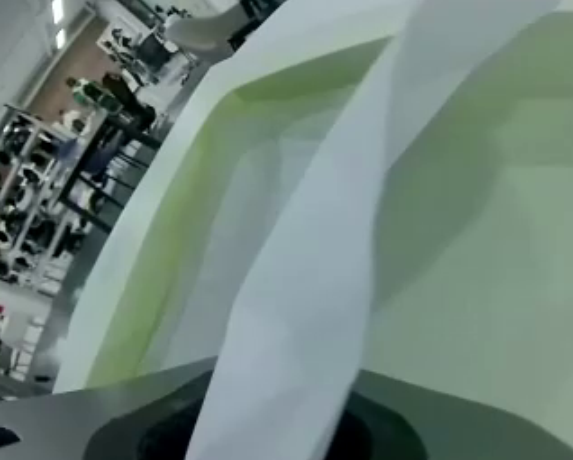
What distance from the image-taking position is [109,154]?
2.097 m

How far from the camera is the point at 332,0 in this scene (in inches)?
9.94

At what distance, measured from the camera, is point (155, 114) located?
3123mm

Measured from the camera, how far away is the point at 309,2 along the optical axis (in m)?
0.284

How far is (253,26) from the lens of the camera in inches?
30.17

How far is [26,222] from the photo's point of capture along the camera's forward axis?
2339 mm

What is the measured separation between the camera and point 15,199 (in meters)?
2.202

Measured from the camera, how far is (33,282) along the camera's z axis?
2.686 m
